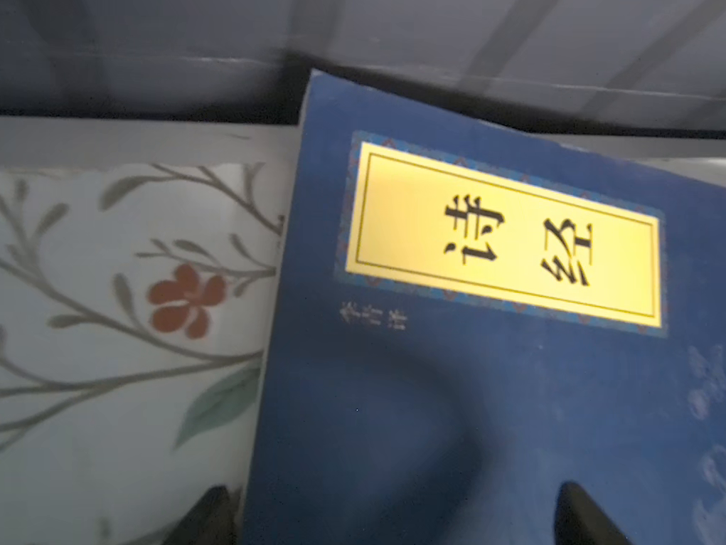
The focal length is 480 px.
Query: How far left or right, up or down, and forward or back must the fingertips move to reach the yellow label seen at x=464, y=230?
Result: Right: 1.8 centimeters, then up: 3.6 centimeters, then forward: 4.5 centimeters
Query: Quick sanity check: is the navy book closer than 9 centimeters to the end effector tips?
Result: Yes
